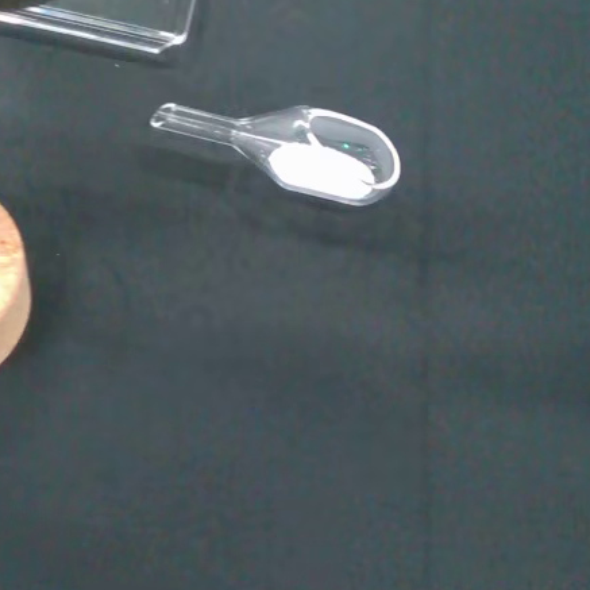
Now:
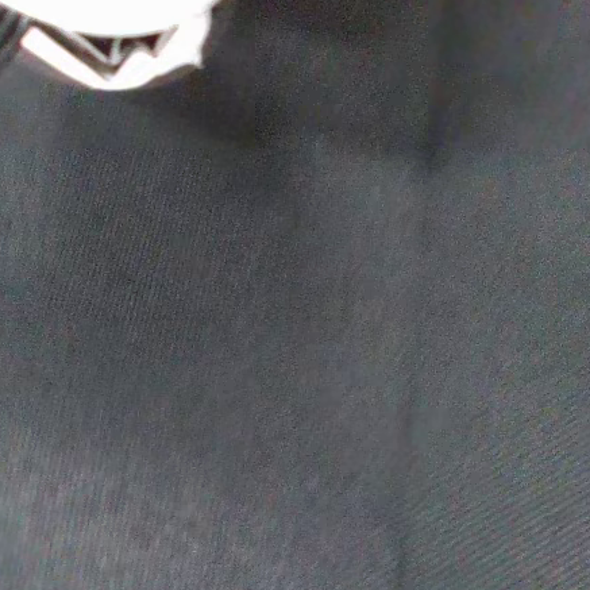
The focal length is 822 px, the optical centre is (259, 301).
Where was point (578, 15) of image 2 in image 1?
[474, 225]
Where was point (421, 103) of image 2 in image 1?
[419, 260]
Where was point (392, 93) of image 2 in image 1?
[408, 256]
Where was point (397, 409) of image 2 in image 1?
[419, 368]
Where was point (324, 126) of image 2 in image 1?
[386, 269]
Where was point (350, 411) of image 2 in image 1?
[404, 369]
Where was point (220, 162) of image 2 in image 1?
[351, 282]
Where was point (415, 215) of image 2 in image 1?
[420, 302]
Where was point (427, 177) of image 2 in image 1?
[423, 288]
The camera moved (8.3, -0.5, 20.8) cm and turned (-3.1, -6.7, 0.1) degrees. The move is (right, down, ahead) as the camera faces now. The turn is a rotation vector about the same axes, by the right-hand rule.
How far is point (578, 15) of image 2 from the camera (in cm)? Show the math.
In image 1: (474, 225)
Lens distortion: small
With the camera's turn undone = (474, 225) rotated by (3.1, 6.7, -0.1) degrees = (582, 175)
Parallax in y = 175 - 15 = 160 px
Pixels from centre = 175 - 301 = -126 px
Depth = (focal length * move down - pixels from centre * move ahead) / parallax = (822 * (-0.5) - (-126) * 20.8) / 160 = (-411 - (-2620.8)) / 160 = 2209.8 / 160 = 13.8 cm
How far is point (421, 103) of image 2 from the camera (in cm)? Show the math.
In image 1: (419, 260)
Lens distortion: small
With the camera's turn undone = (419, 260) rotated by (3.1, 6.7, -0.1) degrees = (522, 213)
Parallax in y = 213 - 103 = 110 px
Pixels from centre = 213 - 301 = -88 px
Depth = (focal length * move down - pixels from centre * move ahead) / parallax = (822 * (-0.5) - (-88) * 20.8) / 110 = (-411 - (-1830.4)) / 110 = 1419.4 / 110 = 12.9 cm
